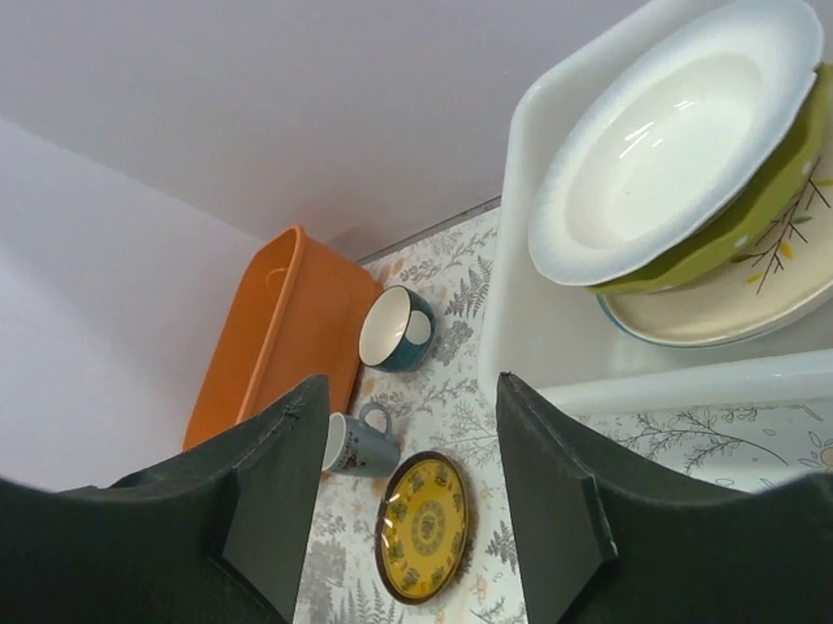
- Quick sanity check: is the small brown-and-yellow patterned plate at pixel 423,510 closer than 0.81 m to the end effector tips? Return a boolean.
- true
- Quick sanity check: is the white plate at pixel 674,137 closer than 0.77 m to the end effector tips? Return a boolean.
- true
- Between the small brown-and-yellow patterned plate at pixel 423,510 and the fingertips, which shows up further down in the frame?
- the small brown-and-yellow patterned plate at pixel 423,510
